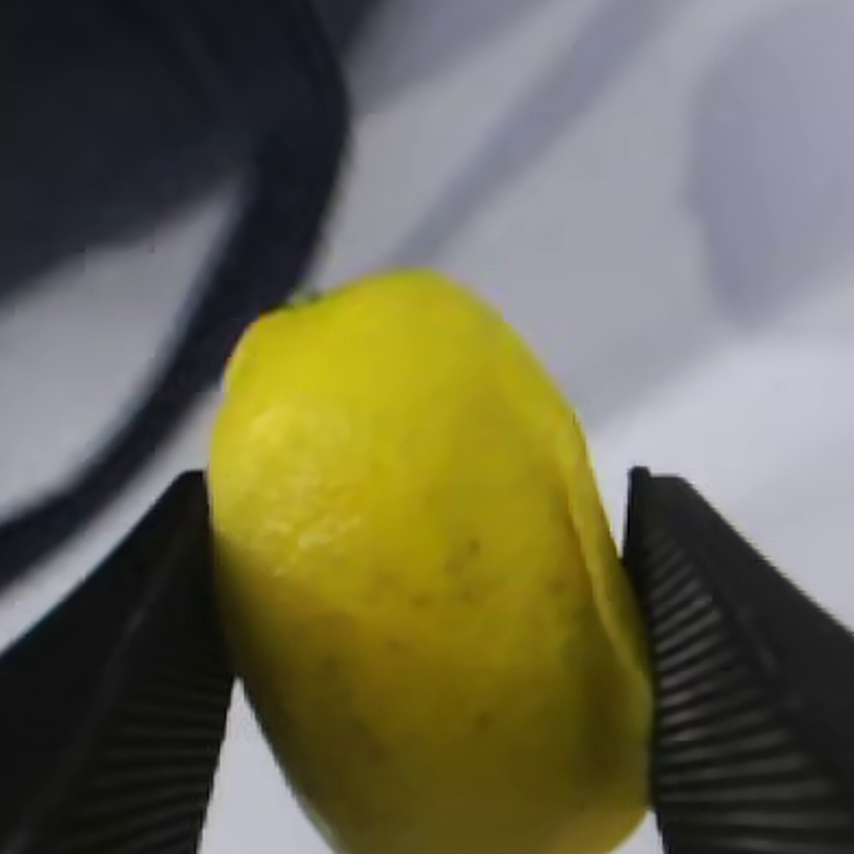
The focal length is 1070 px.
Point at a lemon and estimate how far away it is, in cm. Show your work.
Pixel: (436, 635)
Edge pixels: (231, 651), (609, 536)
Apparent size = √((609 − 231)² + (651 − 536)²) = 395 px
Real size ≈ 3.9 cm
Distance from the camera = focal length × real size / apparent size = 1070 × 3.9 / 395 = 10.6 cm
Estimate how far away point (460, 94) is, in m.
0.262
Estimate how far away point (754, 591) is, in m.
0.090
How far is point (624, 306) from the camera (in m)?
0.250
